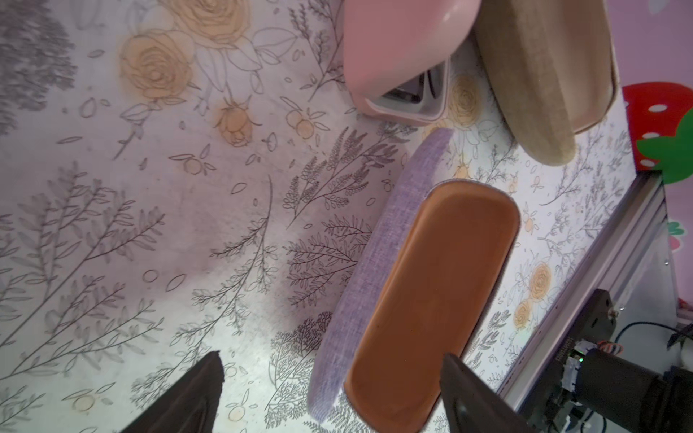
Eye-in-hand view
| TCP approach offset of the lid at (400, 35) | 0.061 m |
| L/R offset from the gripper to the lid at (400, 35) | 0.026 m right |
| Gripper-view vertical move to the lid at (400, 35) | up |
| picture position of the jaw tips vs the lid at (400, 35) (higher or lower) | lower |
